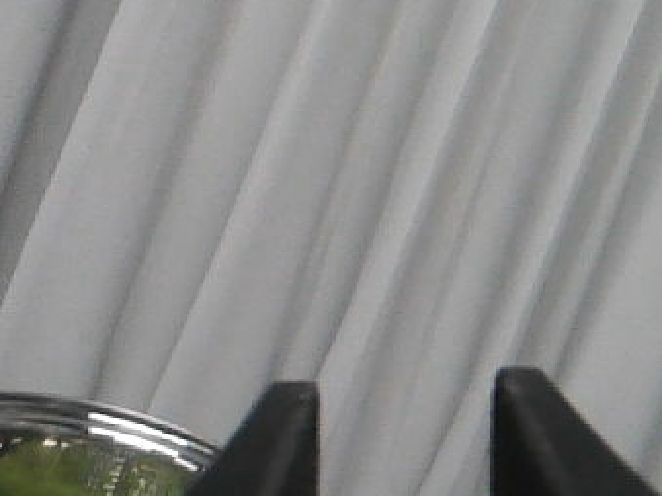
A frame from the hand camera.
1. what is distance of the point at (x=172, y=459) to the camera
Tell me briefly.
622 mm, roughly.
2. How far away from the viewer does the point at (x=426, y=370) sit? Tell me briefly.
Maybe 888 mm.
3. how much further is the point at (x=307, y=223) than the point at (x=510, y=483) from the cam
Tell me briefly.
Around 755 mm deeper.
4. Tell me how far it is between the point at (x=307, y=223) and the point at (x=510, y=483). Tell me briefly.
758 mm
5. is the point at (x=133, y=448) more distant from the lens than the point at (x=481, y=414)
No
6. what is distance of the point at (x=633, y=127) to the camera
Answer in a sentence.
The camera is 868 mm from the point at (x=633, y=127).
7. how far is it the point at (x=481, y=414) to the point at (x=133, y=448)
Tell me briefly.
Just about 359 mm.
